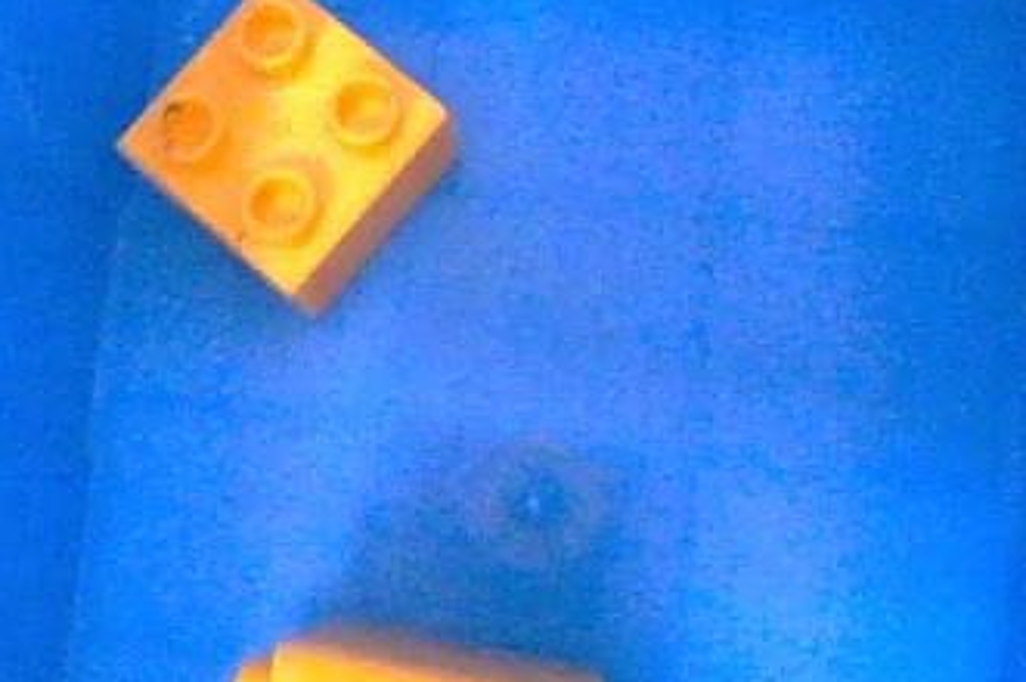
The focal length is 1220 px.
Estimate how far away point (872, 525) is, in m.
0.16
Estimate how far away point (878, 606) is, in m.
0.16
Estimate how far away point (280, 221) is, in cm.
15.8
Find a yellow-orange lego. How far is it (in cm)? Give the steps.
Location: (292, 134)
Opposite edges: (197, 55), (393, 227)
Size in the image = √((393 - 197)² + (227 - 55)²) = 261 px
Real size ≈ 3.4 cm
Depth = focal length · real size / size in the image = 1220 · 3.4 / 261 = 15.9 cm
